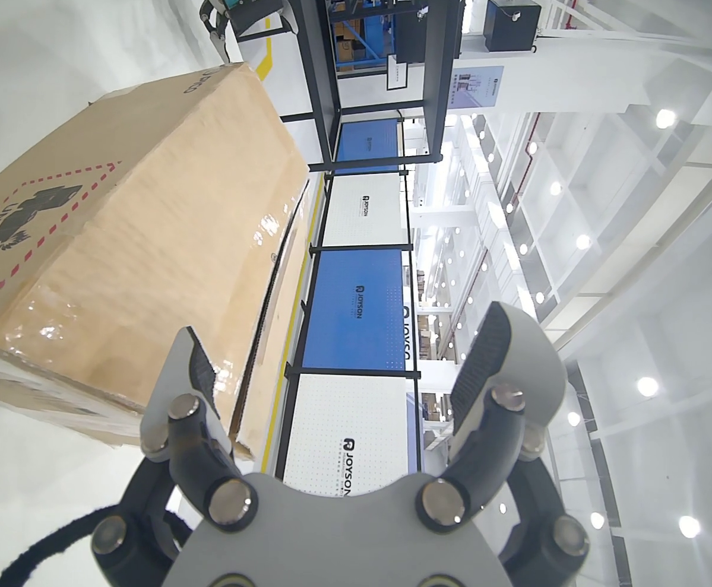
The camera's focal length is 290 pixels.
What depth would a depth sensor at the camera report for the box at (141, 229)? 145 mm
